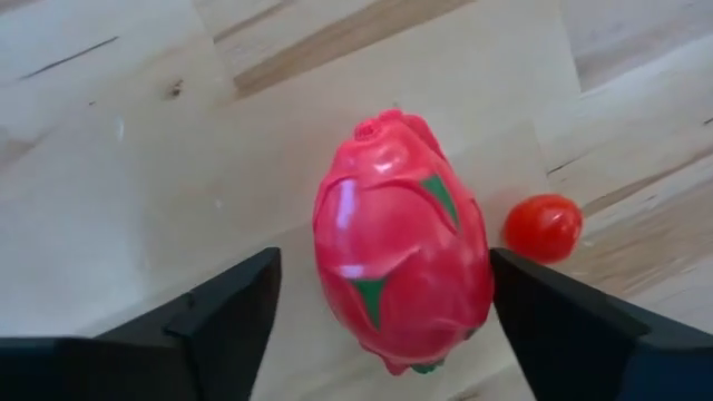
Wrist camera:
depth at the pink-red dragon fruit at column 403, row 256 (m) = 0.082
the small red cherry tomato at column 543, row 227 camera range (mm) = 117
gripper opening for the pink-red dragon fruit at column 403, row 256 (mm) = 45
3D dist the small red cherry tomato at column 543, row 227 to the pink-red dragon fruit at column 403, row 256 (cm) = 6.1
